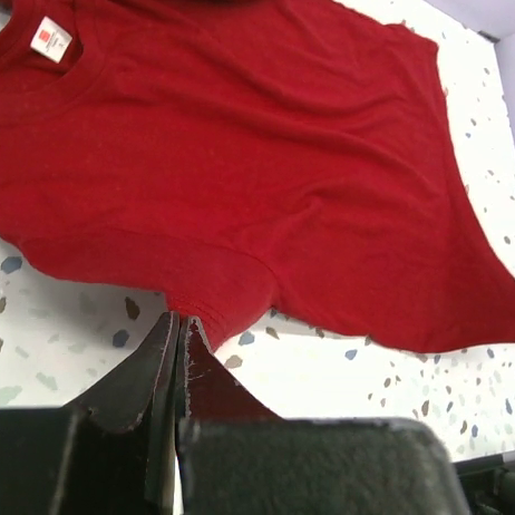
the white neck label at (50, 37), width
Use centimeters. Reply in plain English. The white neck label at (50, 37) measures 2.6 cm across.
